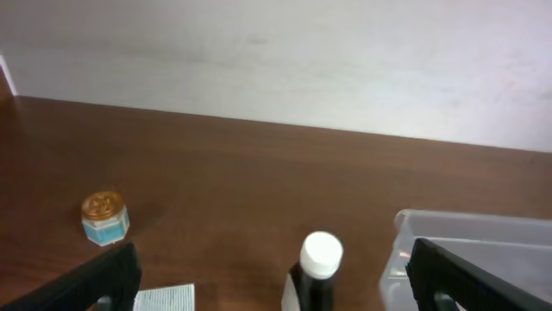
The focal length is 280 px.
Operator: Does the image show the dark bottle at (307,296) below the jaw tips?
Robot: yes
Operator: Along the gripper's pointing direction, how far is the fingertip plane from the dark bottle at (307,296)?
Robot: 7.7 centimetres
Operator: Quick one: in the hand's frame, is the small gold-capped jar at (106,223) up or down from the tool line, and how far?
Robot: down 12.3 centimetres
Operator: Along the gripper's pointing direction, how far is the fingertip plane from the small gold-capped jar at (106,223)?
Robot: 16.4 centimetres
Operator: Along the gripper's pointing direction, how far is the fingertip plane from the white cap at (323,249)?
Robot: 8.7 centimetres
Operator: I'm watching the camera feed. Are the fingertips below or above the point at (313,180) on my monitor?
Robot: below
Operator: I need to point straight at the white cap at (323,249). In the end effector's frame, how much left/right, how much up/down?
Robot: right 3.5 centimetres, down 8.2 centimetres
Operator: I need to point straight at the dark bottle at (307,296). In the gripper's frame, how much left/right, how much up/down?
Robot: right 2.4 centimetres, down 12.2 centimetres
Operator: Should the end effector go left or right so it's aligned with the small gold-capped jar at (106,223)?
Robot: left
